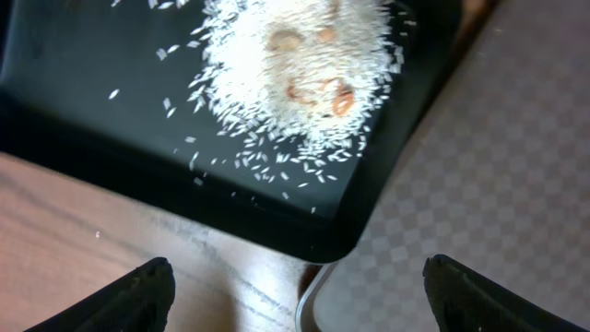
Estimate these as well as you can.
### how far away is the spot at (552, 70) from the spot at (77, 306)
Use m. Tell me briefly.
That's roughly 0.29 m.

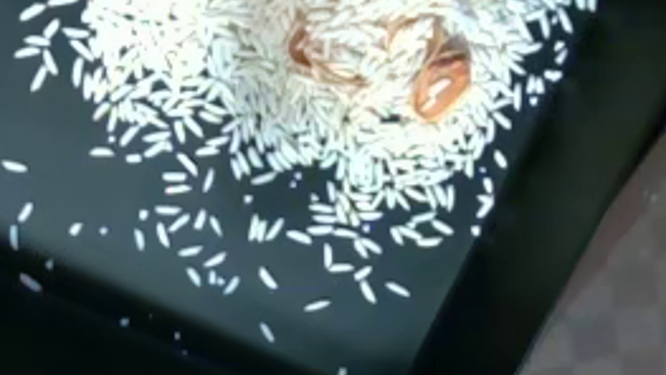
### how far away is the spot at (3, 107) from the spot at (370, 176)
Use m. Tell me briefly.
That's roughly 0.09 m.

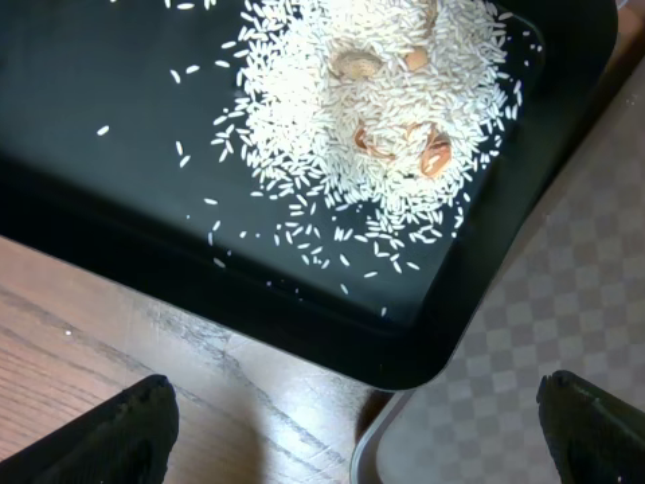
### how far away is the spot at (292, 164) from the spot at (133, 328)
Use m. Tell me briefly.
That's roughly 0.12 m.

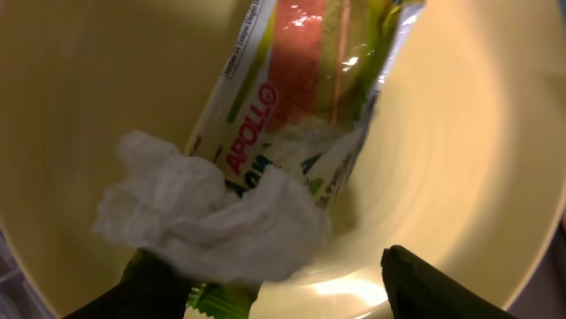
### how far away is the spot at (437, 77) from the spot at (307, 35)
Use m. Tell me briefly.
That's roughly 0.06 m.

